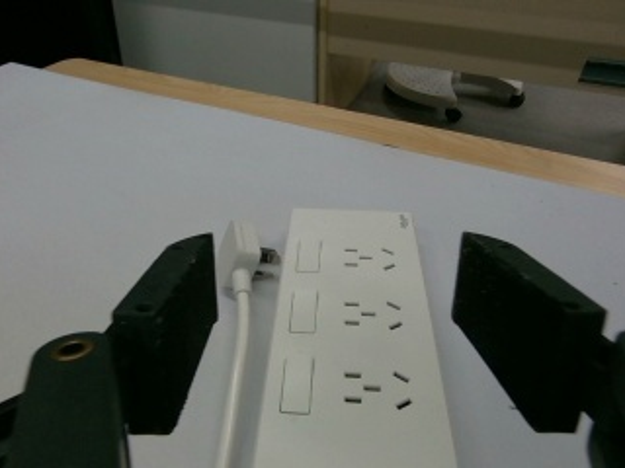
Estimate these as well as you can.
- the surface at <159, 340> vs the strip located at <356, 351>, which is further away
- The strip located at <356, 351>
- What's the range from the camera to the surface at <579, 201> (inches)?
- 13.7 inches
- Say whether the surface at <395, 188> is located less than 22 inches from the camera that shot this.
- Yep
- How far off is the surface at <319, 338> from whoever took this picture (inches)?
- 8.6 inches
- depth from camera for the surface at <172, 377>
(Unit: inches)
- 2.9 inches
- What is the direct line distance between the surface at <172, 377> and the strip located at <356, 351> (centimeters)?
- 15.1 centimeters
